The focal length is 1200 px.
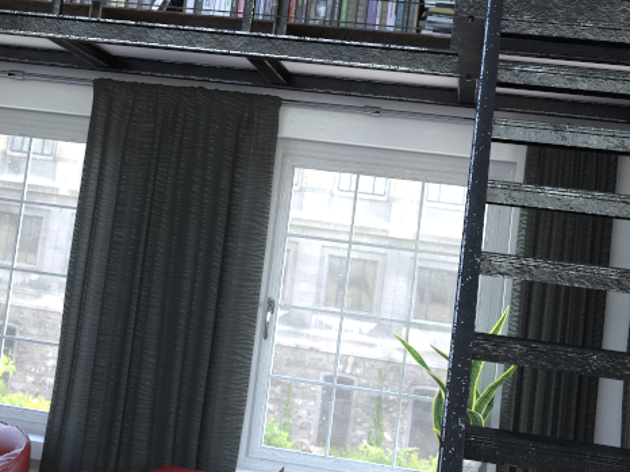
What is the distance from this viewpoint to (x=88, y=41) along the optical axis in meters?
4.96

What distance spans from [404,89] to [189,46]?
123 centimetres

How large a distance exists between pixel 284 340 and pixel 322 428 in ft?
1.47

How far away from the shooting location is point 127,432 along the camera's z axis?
18.8 ft

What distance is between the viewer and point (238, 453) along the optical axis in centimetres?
571

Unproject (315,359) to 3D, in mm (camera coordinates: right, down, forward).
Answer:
(-1, 585, 5869)

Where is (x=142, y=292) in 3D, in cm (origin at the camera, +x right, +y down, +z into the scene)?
(-83, 27, 575)

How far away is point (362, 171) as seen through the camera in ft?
19.2

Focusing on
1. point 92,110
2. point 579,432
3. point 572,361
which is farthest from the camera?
point 92,110

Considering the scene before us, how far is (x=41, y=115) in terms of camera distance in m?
6.05

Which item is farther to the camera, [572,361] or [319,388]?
[319,388]

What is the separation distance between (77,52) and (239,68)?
2.62ft

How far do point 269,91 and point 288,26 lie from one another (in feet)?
1.23

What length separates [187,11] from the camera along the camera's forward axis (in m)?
5.57

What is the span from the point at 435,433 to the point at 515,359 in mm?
3204

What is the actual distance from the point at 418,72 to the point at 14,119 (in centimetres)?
235

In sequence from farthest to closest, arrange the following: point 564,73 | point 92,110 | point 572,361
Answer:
1. point 92,110
2. point 564,73
3. point 572,361

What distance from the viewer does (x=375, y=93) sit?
567 centimetres

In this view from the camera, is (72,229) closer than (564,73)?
No

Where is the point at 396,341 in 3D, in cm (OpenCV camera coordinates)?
(39, 50, 583)

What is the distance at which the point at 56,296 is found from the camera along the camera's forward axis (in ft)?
19.8

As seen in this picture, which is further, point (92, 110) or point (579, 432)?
point (92, 110)

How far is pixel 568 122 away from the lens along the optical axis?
5.62 m
